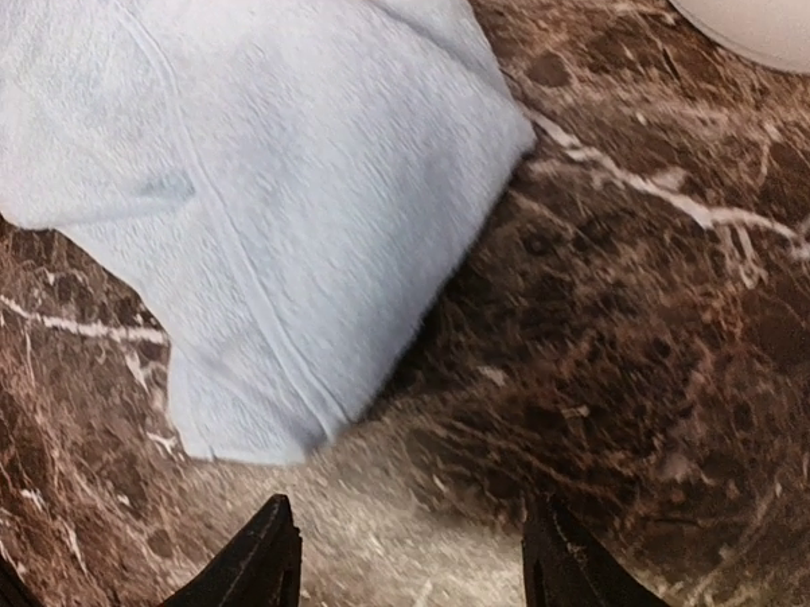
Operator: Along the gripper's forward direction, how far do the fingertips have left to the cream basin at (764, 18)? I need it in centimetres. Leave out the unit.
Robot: 9
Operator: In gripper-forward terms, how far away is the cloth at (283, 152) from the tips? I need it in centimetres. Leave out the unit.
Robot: 7
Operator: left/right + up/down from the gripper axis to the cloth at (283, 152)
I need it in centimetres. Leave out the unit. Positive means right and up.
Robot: [-4, +7]
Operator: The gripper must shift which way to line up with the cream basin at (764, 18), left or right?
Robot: right
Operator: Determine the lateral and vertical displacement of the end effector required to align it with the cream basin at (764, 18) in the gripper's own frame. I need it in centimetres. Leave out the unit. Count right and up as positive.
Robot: [+14, +13]
